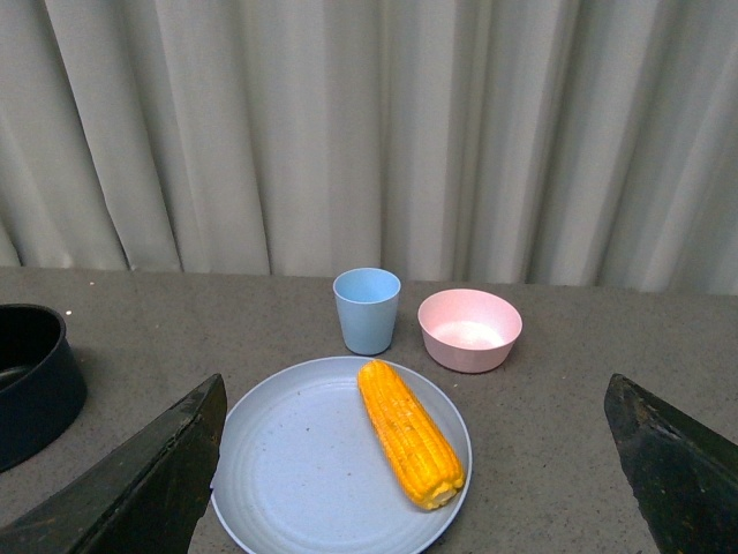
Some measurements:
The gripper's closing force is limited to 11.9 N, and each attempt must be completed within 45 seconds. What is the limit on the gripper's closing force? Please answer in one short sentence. The closing force is limited to 11.9 N.
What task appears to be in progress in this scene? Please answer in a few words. Moving food and tableware
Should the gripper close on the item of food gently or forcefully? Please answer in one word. Gently
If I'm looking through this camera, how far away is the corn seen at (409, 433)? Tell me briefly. Around 38.4 centimeters.
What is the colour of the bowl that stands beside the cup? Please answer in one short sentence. The bowl is pink.
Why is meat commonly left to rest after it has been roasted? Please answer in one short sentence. Resting allows the meat to retain more of its juices when it is carved.
